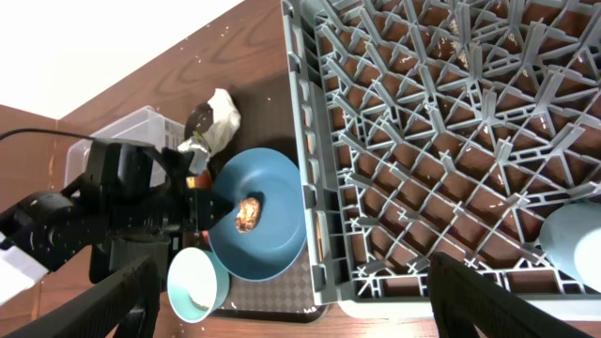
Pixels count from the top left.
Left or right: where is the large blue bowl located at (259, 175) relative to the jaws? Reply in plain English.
With respect to the fingers, the large blue bowl located at (259, 175) is located on the left.
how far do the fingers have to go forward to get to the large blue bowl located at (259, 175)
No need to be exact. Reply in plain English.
The gripper's remaining advance to be level with the large blue bowl located at (259, 175) is 16 inches.
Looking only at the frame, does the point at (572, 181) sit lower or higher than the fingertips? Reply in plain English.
The point at (572, 181) is higher in the frame.
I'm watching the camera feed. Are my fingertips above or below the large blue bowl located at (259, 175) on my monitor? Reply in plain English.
In the picture, the fingertips are below the large blue bowl located at (259, 175).
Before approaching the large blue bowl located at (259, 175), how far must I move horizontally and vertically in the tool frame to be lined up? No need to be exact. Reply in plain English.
To center the large blue bowl located at (259, 175) on the tool axis, the gripper moves 3 inches to the left and 6 inches down.
